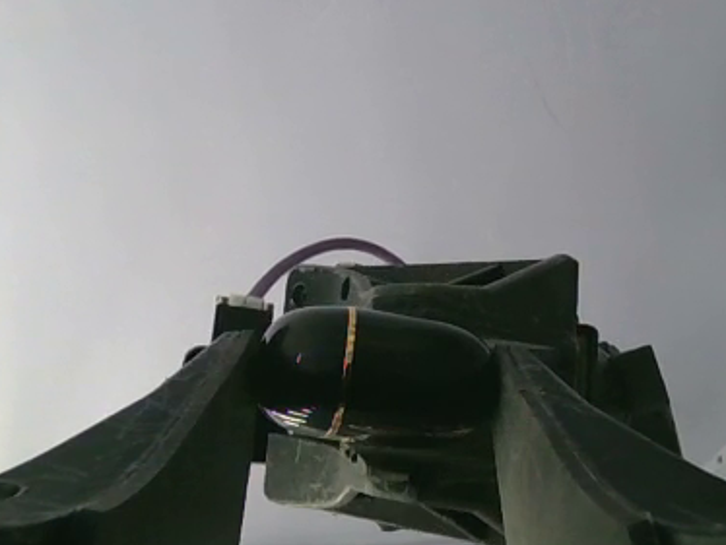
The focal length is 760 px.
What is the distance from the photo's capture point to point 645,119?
0.632m

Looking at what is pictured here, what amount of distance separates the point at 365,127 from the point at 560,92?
168mm

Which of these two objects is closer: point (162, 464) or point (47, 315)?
point (162, 464)

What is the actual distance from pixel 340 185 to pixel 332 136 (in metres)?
0.043

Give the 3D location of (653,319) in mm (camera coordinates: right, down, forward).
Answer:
(262, 42, 675)

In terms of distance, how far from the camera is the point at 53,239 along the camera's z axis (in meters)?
0.729

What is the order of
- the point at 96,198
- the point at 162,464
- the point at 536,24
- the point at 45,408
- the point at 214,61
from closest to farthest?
the point at 162,464 → the point at 536,24 → the point at 214,61 → the point at 96,198 → the point at 45,408

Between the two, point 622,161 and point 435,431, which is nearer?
point 435,431

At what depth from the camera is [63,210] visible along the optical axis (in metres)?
0.719

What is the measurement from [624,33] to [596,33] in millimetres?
22

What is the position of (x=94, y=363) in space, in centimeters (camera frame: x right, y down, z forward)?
(-26.5, 9.0, 75.8)

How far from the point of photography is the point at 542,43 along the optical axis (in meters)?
0.628

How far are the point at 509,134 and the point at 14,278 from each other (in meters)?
0.489

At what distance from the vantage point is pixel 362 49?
2.127 ft

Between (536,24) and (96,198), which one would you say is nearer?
(536,24)

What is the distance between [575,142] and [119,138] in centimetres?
40.5

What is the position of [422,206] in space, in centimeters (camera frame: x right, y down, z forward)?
(5.3, -5.9, 67.6)

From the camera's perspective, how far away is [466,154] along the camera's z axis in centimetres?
66.0

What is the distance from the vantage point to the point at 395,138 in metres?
0.664

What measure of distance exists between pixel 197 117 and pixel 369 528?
42.4cm

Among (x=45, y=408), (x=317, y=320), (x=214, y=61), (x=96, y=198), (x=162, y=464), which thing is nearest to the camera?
(x=162, y=464)

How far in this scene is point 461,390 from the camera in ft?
0.436

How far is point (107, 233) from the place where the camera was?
2.361 feet
